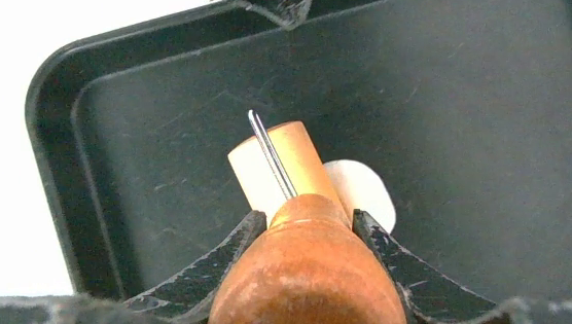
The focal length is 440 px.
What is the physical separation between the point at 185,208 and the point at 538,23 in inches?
9.51

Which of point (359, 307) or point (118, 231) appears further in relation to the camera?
point (118, 231)

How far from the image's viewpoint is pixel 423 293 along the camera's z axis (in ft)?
0.26

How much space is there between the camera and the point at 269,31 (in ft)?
0.86

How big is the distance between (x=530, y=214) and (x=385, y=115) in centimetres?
10.6

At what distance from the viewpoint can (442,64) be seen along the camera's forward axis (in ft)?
0.86

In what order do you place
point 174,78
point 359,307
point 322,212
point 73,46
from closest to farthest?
1. point 359,307
2. point 322,212
3. point 73,46
4. point 174,78

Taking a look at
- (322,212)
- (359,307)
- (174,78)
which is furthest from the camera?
(174,78)

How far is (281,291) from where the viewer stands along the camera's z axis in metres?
0.06

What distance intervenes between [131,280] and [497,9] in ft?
0.89

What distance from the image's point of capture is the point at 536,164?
0.26 m

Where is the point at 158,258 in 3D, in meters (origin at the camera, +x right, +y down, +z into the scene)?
(-0.071, 0.055, 0.254)

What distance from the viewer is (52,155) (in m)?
0.24

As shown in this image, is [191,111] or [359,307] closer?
[359,307]

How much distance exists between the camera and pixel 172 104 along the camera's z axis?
0.852 ft

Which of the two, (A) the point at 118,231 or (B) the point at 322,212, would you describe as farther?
(A) the point at 118,231

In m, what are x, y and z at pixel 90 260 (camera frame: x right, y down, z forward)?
(-0.104, 0.053, 0.240)

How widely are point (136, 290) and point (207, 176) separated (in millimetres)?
75

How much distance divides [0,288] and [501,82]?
0.31 m

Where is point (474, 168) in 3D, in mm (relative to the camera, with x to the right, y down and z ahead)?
(113, 4, 258)

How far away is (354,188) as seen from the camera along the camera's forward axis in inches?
9.36

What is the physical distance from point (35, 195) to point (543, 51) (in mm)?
312

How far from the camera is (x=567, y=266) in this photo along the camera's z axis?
25.4 centimetres
